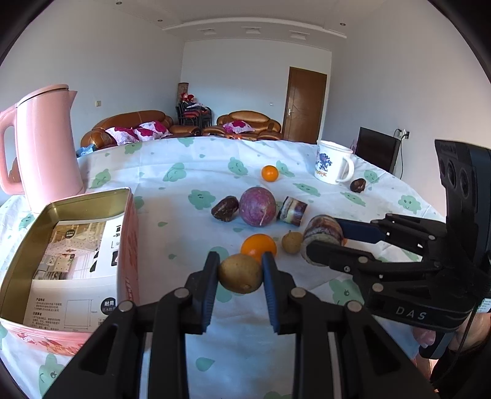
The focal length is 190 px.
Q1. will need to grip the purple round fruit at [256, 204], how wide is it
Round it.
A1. 5 cm

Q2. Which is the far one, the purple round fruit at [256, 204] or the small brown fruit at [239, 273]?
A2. The purple round fruit

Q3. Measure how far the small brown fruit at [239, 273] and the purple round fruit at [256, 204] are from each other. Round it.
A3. 13 cm

